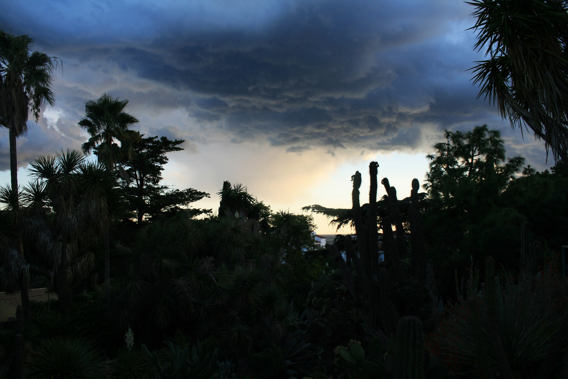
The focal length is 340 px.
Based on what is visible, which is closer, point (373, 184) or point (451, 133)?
point (373, 184)

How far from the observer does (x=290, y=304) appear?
33.6 ft

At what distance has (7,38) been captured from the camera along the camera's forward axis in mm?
16641

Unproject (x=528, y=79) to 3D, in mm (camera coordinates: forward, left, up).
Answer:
(8109, -5839, 2629)

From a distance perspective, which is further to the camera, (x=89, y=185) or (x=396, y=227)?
(x=89, y=185)

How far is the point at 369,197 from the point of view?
757 cm

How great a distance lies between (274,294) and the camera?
9.21m

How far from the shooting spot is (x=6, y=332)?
9688 millimetres

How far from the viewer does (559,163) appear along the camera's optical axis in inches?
991

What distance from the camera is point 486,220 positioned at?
38.2 feet

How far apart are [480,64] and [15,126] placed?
776 inches

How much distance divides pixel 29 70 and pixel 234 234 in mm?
13929

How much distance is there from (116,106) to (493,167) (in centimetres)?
1928

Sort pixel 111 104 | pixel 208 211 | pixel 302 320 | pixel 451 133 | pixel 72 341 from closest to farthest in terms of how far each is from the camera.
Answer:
pixel 72 341 < pixel 302 320 < pixel 111 104 < pixel 451 133 < pixel 208 211

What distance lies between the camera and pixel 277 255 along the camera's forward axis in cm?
1378

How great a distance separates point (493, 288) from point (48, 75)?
2127 centimetres

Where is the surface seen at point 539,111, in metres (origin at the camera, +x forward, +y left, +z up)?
(8.20, -6.15, 1.88)

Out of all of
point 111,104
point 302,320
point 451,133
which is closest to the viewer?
point 302,320

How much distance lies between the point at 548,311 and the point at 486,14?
316 inches

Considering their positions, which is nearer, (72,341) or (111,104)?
(72,341)

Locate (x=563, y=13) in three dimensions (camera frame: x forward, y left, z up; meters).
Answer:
(7.55, -6.21, 3.90)

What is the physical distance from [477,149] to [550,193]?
1285 cm

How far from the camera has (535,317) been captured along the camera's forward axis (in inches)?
149
